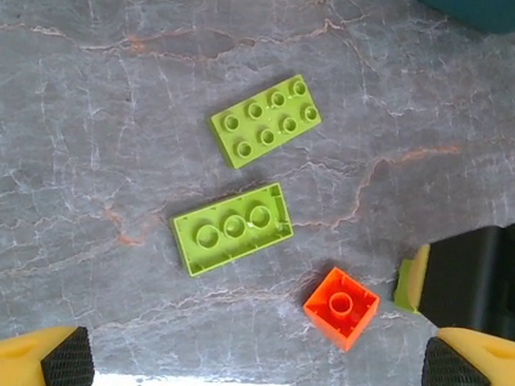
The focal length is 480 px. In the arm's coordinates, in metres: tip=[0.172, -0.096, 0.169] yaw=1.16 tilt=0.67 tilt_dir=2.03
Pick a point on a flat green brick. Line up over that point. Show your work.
Flat green brick: pixel (231, 228)
Where the gripper would land: (113, 255)
Error right in the image ≈ 0.061 m
Error up in the image ≈ 0.011 m
Image right, in the arm's axes = (cos(yaw), sin(yaw)) = (cos(1.16), sin(1.16)) = (0.399, 0.917)
Image up, in the arm's axes = (-sin(yaw), cos(yaw)) = (-0.917, 0.399)
Move = error right × image right + error up × image up = 0.061 × (0.399, 0.917) + 0.011 × (-0.917, 0.399) = (0.014, 0.060) m
Goal = tip + move = (0.172, -0.096) + (0.014, 0.060) = (0.186, -0.036) m
Distance to move = √(0.014² + 0.060²) = 0.062 m
Lined up before moving (within 0.02 m)? 0.062 ≥ 0.02, so no
